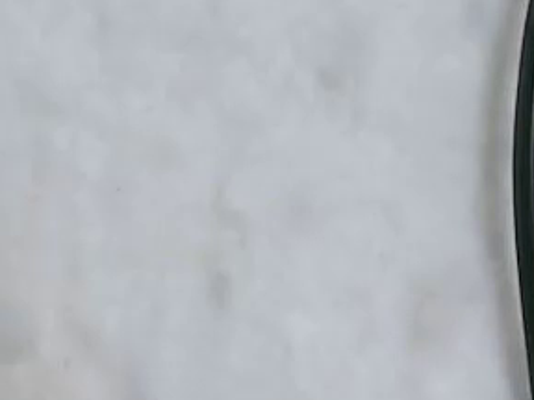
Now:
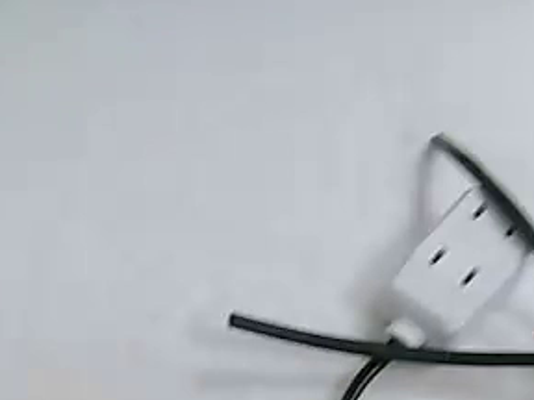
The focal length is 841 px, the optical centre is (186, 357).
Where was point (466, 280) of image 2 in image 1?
out of view
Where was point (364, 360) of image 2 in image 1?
out of view
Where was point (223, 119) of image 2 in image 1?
out of view
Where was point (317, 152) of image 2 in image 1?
out of view
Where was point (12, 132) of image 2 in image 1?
out of view
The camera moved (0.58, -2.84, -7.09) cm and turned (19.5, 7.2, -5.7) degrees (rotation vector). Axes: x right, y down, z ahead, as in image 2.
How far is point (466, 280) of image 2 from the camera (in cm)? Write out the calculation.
Same point in image 1: out of view, so can't triangulate
Depth by eye ≈ 23.8 cm
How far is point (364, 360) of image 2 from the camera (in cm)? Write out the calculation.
Same point in image 1: out of view, so can't triangulate
Depth by eye ≈ 23.7 cm
